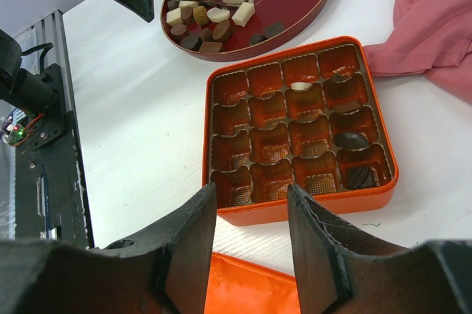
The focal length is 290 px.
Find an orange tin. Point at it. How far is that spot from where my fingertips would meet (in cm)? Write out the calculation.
Where the fingertips would meet: at (250, 189), depth ≈ 15.0 cm
Orange tin: at (273, 124), depth ≈ 34.5 cm
Ahead = object depth - fingertip depth = 34.5 - 15.0 = 19.5 cm
Right of the fingertips ≈ 2.5 cm
Down from the fingertips ≈ -5.4 cm
Straight-line distance = √(ahead² + right² + down²) = √(19.5² + 2.5² + (-5.4)²) = 20.4 cm
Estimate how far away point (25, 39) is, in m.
0.677
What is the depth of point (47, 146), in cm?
48.2
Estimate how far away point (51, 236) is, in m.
0.399
